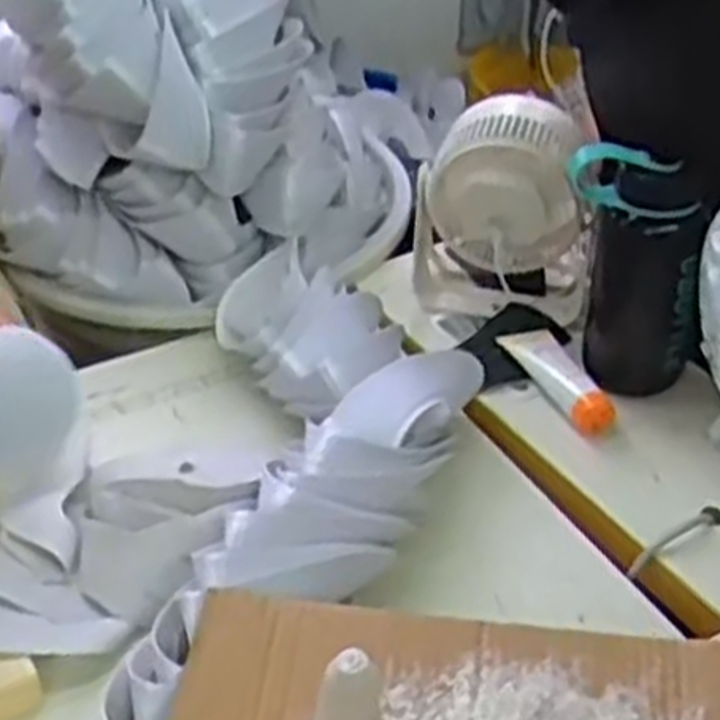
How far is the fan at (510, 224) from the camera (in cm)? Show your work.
Endpoints: (491, 96), (491, 317)
Actual size: about 19.9 cm
Size in pixels = 317 - 96 = 221 px
Focal length: about 1200 px
Depth = focal length * actual size / size in pixels = 1200 * 19.9 / 221 = 108.1 cm
